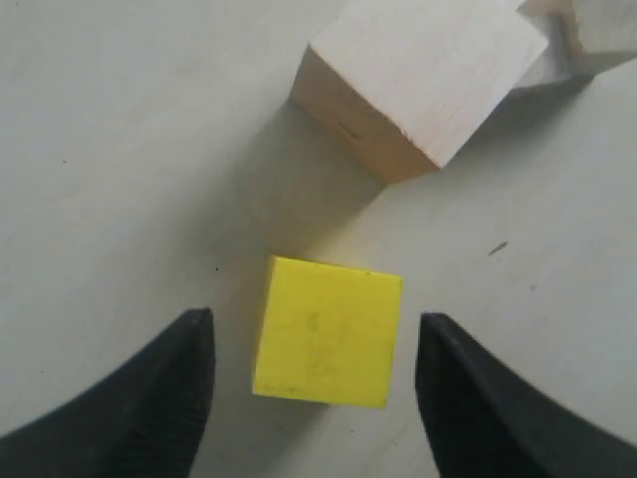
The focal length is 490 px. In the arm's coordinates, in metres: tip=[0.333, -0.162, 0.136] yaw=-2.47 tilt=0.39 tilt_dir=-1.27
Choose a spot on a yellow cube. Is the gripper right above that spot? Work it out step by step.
Yellow cube: pixel (328, 332)
Where the gripper would land: (288, 292)
Offset right in the picture ~ 0.018 m
Offset up in the picture ~ -0.016 m
Picture right, in the arm's axes = (cos(yaw), sin(yaw)) = (cos(-2.47), sin(-2.47)) = (-0.783, -0.622)
Picture up, in the arm's axes = (-sin(yaw), cos(yaw)) = (0.622, -0.783)
Move = offset right * picture right + offset up * picture up = 0.018 * (-0.783, -0.622) + (-0.016) * (0.622, -0.783) = (-0.024, 0.001) m
Target = tip + move = (0.333, -0.162) + (-0.024, 0.001) = (0.309, -0.161) m
Distance to move = sqrt((-0.024)**2 + 0.001**2) = 0.024 m
Lined up (within 0.02 m)? 0.024 >= 0.02, so no
